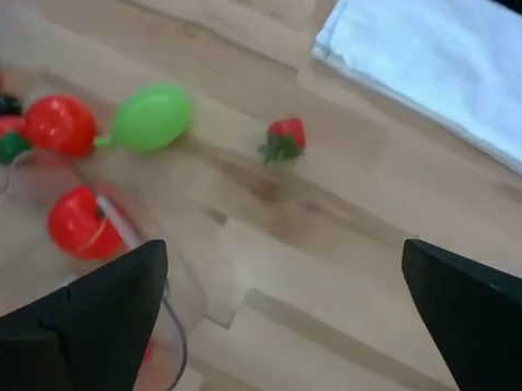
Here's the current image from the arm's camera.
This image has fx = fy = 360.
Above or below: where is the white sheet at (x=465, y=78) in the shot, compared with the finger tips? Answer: above
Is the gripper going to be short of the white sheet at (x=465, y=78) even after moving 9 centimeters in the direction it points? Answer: yep
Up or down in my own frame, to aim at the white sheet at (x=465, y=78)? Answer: up
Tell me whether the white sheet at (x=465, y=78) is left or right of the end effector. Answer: right
